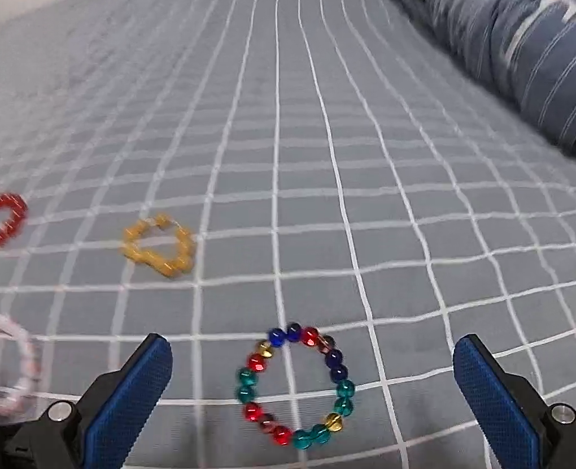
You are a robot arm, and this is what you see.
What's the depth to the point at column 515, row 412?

0.063 metres

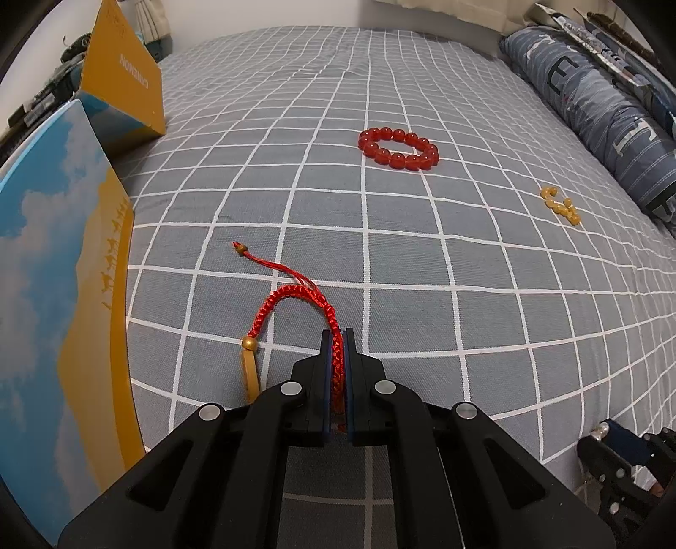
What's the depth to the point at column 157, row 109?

0.231 metres

